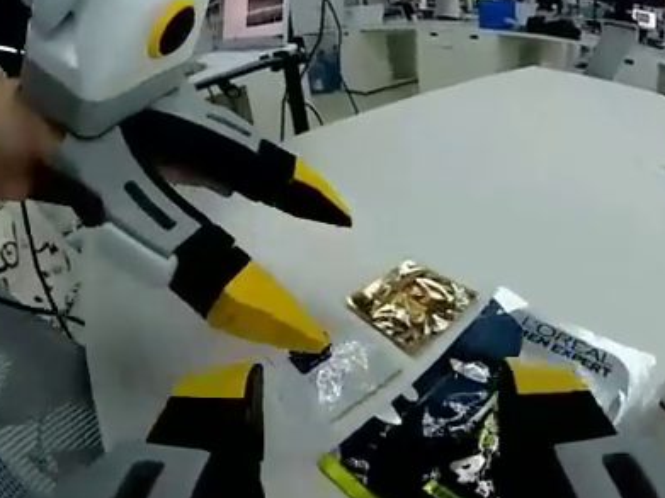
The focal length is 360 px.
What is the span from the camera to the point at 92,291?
0.983 ft

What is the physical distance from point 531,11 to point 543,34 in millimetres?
562

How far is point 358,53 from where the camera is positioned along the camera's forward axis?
324.5cm

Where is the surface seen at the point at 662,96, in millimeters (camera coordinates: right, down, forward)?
(826, -367, 555)

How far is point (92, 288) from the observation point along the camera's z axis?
0.305 m

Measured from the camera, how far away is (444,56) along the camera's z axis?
7.905ft

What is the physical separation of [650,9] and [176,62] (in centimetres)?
528.4

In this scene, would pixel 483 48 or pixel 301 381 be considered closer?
pixel 301 381

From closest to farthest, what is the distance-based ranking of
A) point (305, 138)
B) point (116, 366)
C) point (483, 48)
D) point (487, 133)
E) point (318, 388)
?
point (318, 388) < point (116, 366) < point (487, 133) < point (305, 138) < point (483, 48)

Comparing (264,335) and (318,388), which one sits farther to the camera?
(318,388)

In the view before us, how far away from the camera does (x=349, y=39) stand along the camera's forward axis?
316.7cm

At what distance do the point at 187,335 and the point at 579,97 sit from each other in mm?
784

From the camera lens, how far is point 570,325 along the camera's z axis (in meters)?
0.186

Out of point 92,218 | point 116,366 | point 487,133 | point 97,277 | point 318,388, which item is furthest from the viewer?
point 487,133

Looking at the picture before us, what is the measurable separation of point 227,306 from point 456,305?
0.524 feet

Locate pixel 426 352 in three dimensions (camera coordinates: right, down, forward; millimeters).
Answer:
(53, 62, 201)

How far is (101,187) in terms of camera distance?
0.369 ft

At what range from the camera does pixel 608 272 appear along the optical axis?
21.0cm

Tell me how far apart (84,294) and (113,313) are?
63 mm

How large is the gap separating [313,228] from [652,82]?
7.432 ft

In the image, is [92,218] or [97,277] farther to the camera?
[97,277]

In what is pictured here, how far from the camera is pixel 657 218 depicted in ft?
0.780

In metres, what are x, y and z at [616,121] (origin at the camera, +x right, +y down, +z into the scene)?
(0.476, -0.206, 0.439)
